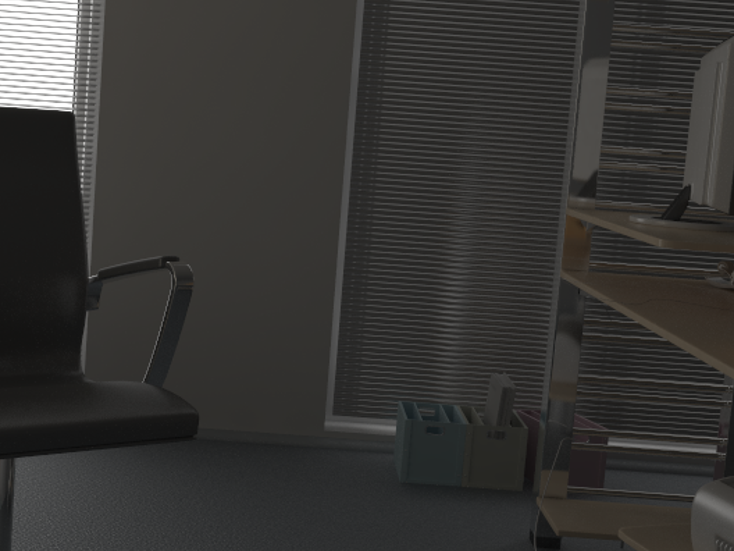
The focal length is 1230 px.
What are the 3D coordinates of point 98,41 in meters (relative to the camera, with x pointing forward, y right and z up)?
(4.01, -0.89, 0.78)

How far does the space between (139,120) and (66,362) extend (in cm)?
152

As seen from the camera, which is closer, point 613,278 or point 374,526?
point 613,278

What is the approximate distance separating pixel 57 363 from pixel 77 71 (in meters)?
1.66

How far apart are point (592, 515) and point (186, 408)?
134 cm

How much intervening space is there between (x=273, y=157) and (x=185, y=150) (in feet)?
0.93

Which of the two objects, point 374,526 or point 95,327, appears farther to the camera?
point 95,327

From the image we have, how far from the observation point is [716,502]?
2361mm

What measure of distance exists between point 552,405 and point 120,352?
4.94 ft

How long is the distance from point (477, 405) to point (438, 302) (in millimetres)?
372

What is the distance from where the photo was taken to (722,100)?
2520mm

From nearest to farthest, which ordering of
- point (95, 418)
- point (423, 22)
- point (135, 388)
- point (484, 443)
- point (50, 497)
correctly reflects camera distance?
point (95, 418), point (135, 388), point (50, 497), point (484, 443), point (423, 22)

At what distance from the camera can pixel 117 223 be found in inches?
155

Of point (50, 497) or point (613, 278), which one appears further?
point (50, 497)

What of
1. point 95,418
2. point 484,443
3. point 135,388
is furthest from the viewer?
point 484,443

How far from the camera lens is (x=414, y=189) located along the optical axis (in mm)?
4065

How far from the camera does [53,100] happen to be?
13.0 ft

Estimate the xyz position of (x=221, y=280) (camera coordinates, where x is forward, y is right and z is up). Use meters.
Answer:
(3.99, -0.47, -0.02)

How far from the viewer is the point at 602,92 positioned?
3.13 meters

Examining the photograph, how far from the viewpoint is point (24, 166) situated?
2.50m

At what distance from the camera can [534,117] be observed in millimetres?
4061

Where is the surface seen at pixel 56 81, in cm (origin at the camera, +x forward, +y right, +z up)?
(406, -104, 65)

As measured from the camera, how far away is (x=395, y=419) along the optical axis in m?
4.16
